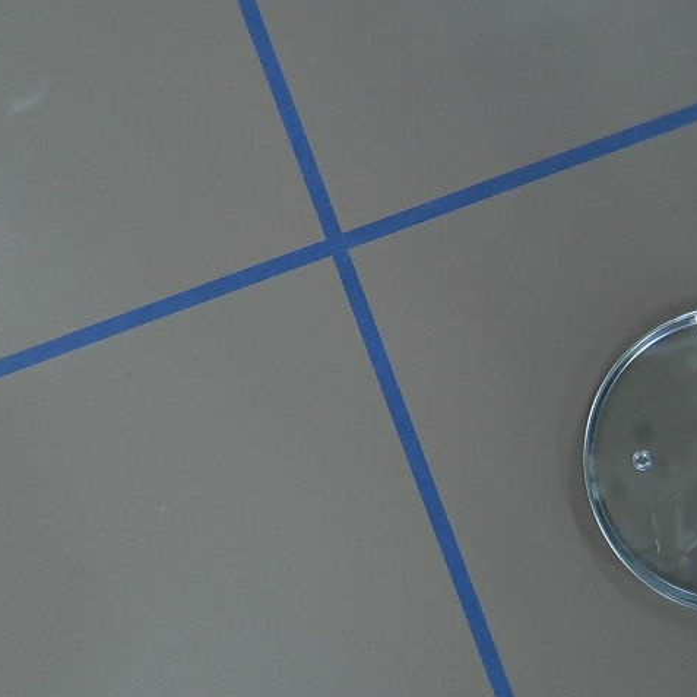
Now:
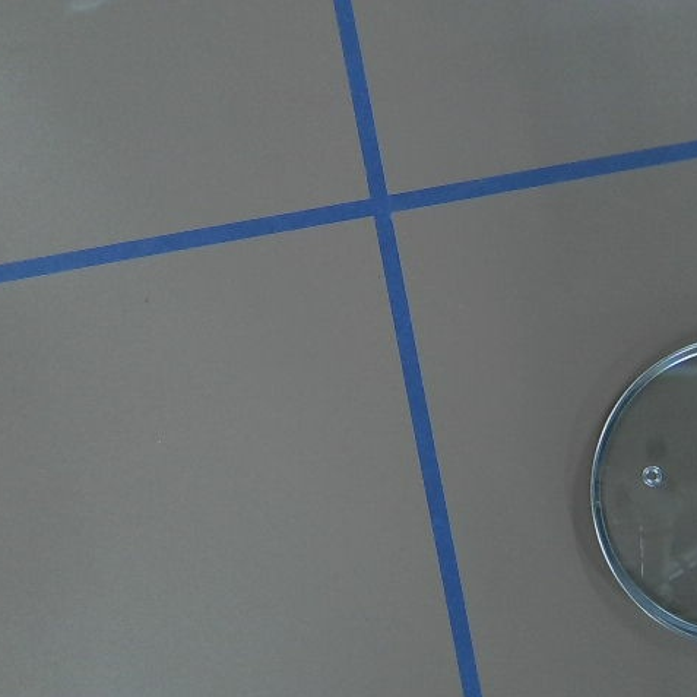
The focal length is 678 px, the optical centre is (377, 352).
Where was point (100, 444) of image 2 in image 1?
[108, 520]
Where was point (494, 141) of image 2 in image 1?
[435, 163]
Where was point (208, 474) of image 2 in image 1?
[216, 530]
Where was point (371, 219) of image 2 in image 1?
[331, 259]
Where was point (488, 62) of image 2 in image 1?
[416, 88]
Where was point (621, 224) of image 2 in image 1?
[572, 221]
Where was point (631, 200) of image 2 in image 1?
[578, 197]
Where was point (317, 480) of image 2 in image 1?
[321, 518]
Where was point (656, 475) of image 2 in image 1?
[646, 459]
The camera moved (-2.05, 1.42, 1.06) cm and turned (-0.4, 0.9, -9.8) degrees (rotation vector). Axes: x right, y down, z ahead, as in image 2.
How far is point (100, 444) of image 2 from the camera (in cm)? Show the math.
Same point in image 1: (108, 520)
Lens distortion: small
Without the rotation = (108, 520) rotated by (0.4, -0.9, 9.8) degrees = (72, 467)
Disparity in x = 72 - 100 = -28 px
Pixels from centre = 72 - 377 = -305 px
Depth = (focal length * move right - pixels from centre * move ahead) / disparity = (678 * (-2.05) - (-305) * 1.06) / (-28) = (-1389.9 - (-323.3)) / (-28) = -1066.6 / (-28) = 38.1 cm
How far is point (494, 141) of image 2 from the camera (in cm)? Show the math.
Same point in image 1: (435, 163)
Lens distortion: small
Without the rotation = (435, 163) rotated by (0.4, -0.9, 9.8) degrees = (456, 170)
Disparity in x = 456 - 494 = -38 px
Pixels from centre = 456 - 377 = 79 px
Depth = (focal length * move right - pixels from centre * move ahead) / disparity = (678 * (-2.05) - 79 * 1.06) / (-38) = (-1389.9 - 83.74) / (-38) = -1473.64 / (-38) = 38.8 cm
